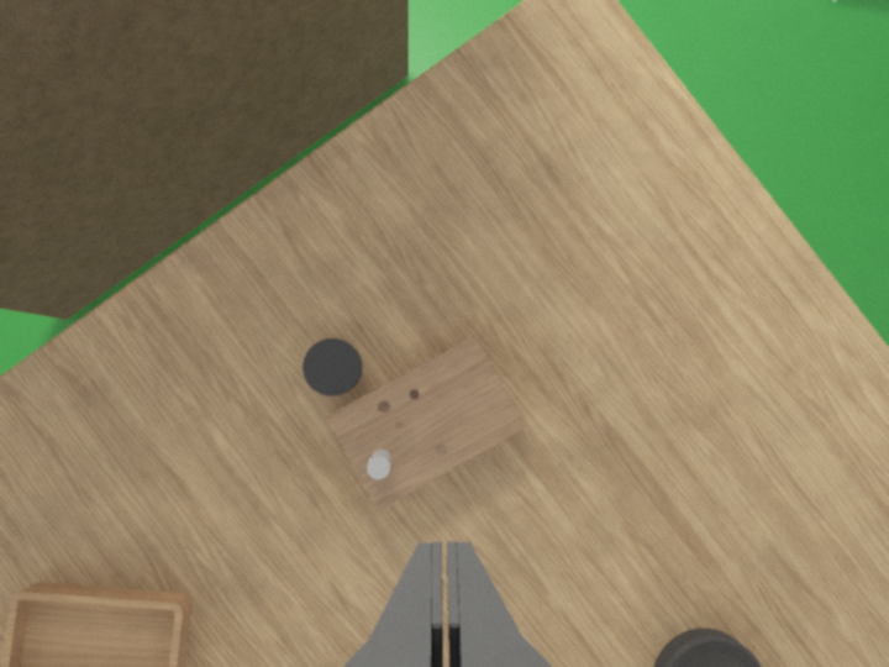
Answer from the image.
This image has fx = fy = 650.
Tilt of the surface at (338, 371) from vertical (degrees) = 90°
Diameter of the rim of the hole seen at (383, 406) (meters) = 0.01 meters
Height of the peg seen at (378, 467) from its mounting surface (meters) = 0.05 meters
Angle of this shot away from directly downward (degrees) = 5°
